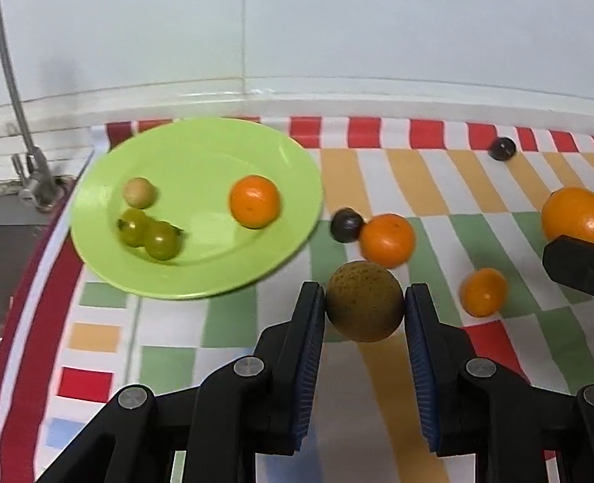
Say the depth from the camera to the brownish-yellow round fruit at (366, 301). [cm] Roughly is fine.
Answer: Approx. 12 cm.
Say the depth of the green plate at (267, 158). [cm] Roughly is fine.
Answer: Approx. 36 cm.
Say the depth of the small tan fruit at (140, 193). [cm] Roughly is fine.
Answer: Approx. 31 cm.
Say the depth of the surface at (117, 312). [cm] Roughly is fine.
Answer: Approx. 26 cm.
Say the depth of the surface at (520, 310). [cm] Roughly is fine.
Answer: Approx. 25 cm.
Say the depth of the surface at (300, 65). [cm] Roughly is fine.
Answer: Approx. 38 cm.
